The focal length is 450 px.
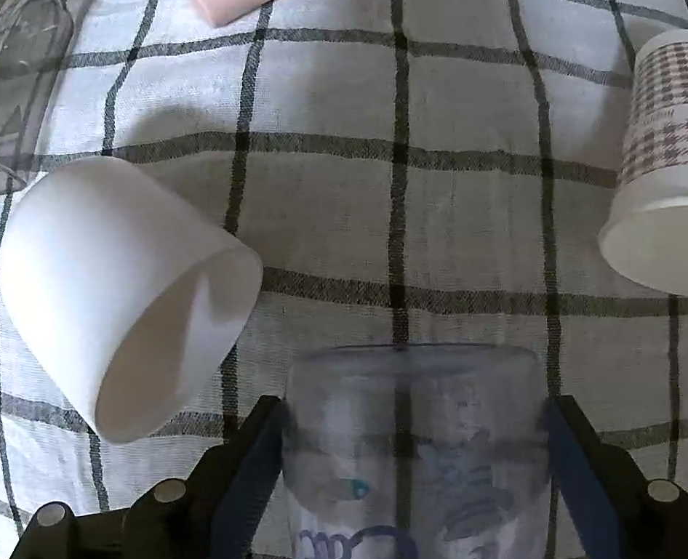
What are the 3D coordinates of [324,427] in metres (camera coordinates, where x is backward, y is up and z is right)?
(-0.090, -0.031, -0.005)

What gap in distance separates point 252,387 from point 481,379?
0.283 ft

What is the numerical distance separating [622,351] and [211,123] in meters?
0.182

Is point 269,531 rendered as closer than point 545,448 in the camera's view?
No

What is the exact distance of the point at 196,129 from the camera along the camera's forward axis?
0.162 metres

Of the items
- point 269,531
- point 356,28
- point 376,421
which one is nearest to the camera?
point 376,421

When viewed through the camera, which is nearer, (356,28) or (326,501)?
(326,501)

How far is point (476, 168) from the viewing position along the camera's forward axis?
6.12 inches

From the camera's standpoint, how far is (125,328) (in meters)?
0.085

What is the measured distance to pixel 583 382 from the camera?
14.4 cm

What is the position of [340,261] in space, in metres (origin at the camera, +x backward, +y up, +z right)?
(-0.153, 0.006, -0.001)

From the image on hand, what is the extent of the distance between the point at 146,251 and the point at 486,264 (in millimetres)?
110

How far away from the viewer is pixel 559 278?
0.149 meters

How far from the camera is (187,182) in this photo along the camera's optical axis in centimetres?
15.9

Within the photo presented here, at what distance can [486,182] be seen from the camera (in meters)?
0.155

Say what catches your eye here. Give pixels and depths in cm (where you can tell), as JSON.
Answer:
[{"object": "checked cloth", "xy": [421, 101], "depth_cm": 16.0}, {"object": "white cup", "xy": [122, 290], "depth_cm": 8.8}, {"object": "clear plastic cup", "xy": [417, 530]}]

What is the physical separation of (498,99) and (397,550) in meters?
0.159

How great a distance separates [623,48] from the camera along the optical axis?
0.531ft
